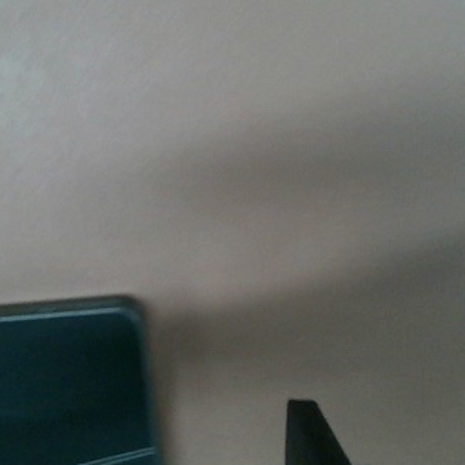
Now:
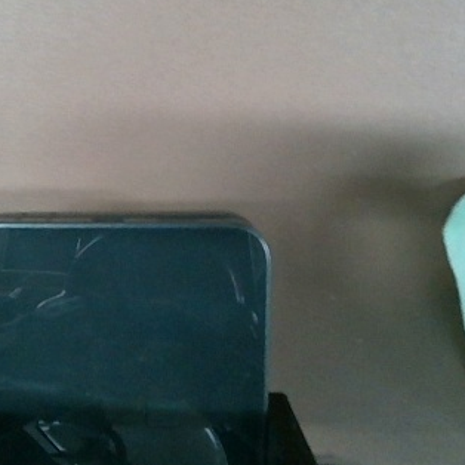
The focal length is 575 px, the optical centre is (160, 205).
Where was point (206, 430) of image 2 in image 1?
out of view
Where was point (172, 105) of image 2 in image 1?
out of view
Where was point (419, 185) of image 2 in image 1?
out of view
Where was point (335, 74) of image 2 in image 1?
out of view
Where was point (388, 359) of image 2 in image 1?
out of view
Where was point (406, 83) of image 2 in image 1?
out of view
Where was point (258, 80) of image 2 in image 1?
out of view
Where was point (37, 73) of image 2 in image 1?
out of view
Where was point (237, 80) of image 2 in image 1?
out of view
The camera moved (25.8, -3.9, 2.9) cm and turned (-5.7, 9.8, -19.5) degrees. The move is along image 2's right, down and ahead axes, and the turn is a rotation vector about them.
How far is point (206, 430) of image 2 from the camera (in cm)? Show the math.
In image 1: out of view, so can't triangulate
Depth ≈ 13.2 cm
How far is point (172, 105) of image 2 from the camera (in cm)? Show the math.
In image 1: out of view, so can't triangulate
Depth ≈ 19.0 cm
